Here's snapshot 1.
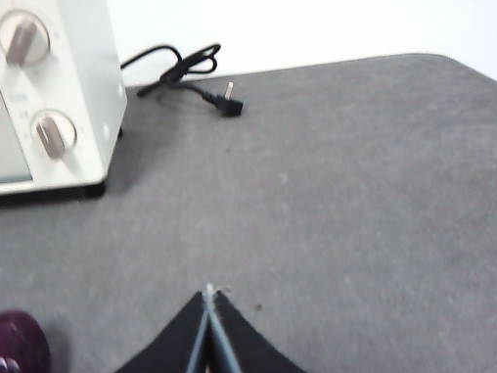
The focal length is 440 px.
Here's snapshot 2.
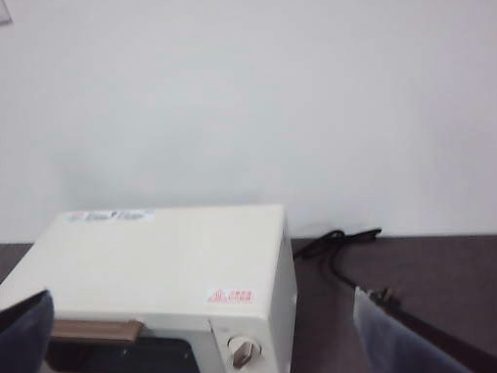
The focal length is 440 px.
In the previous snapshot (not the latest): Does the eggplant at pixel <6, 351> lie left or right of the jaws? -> Left.
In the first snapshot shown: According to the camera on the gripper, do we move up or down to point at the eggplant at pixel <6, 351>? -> Down.
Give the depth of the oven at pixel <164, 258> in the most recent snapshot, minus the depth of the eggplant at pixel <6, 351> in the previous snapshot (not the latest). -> 12.6in.
